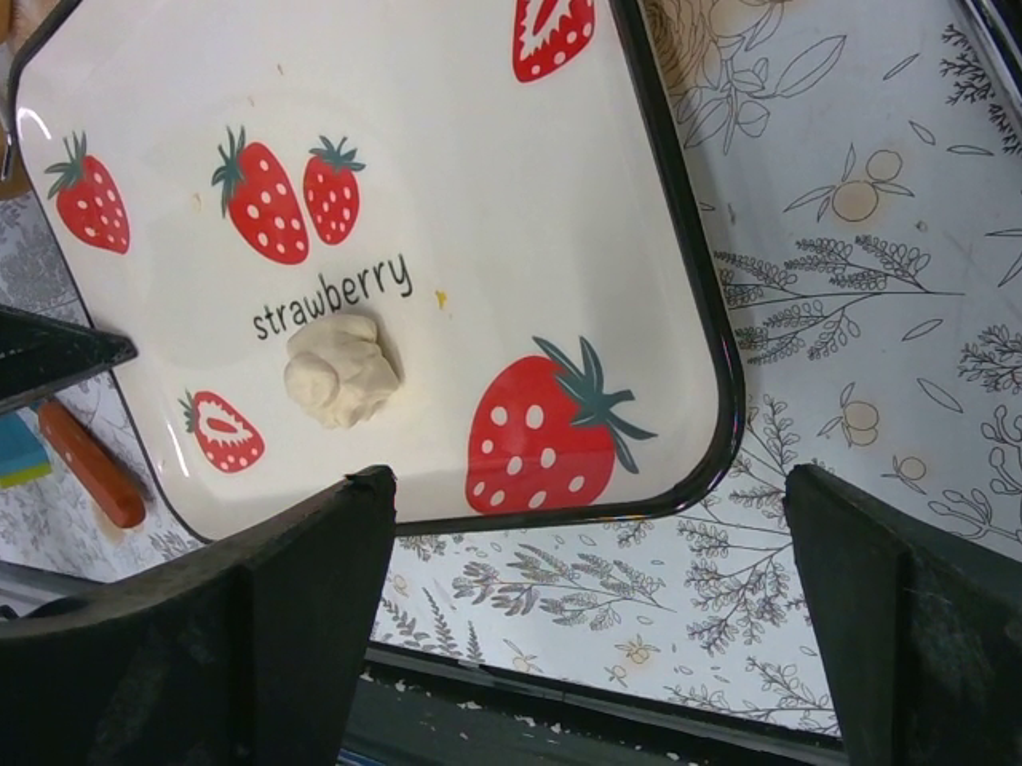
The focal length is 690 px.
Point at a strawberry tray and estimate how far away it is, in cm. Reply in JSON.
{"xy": [406, 166], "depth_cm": 25.1}
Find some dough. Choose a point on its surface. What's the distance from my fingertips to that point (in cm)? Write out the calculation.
Where the fingertips would meet: at (590, 476), depth ≈ 14.9 cm
Dough: at (340, 379), depth ≈ 26.6 cm
Forward = object depth − fingertip depth = 26.6 − 14.9 = 11.7 cm
Right of the fingertips ≈ -9.7 cm
Down from the fingertips ≈ -2.3 cm
Total distance = √(forward² + right² + down²) = √(11.7² + (-9.7)² + (-2.3)²) = 15.4 cm
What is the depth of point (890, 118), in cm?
17.2
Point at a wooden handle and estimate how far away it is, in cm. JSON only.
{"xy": [101, 474], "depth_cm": 43.3}
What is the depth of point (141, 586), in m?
0.082
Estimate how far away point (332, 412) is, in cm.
27.8
